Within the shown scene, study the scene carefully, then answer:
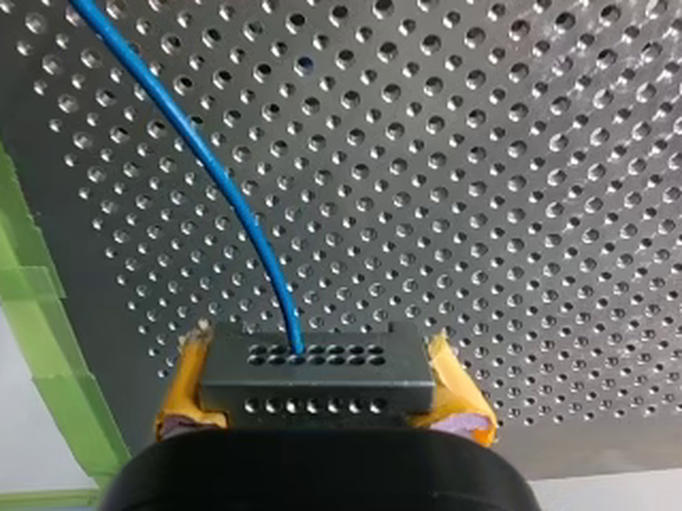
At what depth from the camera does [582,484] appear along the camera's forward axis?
0.492m

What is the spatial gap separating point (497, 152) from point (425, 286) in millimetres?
91

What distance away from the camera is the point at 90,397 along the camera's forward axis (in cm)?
43.8

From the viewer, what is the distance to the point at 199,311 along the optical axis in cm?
39.5

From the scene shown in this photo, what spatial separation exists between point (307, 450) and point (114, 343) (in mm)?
360

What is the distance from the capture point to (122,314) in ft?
1.298

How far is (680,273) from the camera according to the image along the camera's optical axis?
38.2cm

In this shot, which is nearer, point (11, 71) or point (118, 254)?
point (11, 71)

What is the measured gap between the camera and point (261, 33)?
30.2cm

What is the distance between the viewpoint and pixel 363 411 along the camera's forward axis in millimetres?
113

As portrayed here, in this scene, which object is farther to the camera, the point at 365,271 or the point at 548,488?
the point at 548,488

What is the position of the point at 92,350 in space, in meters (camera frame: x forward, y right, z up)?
(0.413, -0.163, -0.062)

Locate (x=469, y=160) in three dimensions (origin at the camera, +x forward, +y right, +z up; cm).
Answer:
(34.0, 6.7, 4.9)

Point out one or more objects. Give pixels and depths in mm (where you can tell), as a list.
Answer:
- dark connector (318,373): 114 mm
- blue cable (205,156)

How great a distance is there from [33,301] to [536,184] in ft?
0.999

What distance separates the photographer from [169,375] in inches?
16.75

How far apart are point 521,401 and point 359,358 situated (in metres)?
0.351

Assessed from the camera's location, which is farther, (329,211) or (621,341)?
(621,341)
